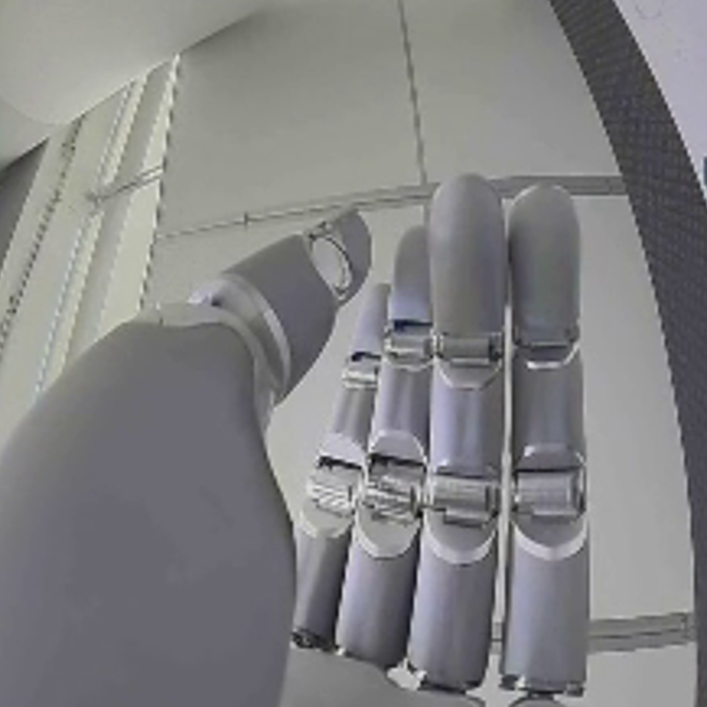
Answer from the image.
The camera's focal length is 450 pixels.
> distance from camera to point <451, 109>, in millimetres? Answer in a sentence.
Point <451, 109> sits 1206 millimetres from the camera.
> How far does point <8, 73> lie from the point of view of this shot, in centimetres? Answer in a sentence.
Measured from the camera, point <8, 73> is 107.8 centimetres away.
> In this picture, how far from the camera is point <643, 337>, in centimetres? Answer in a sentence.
The z-distance from the camera to point <643, 337> is 92.5 centimetres.
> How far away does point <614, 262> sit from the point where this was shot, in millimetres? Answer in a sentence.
The camera is separated from point <614, 262> by 994 millimetres.
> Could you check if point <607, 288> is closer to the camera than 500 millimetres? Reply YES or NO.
NO.
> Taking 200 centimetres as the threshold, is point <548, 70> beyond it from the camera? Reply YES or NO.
NO.
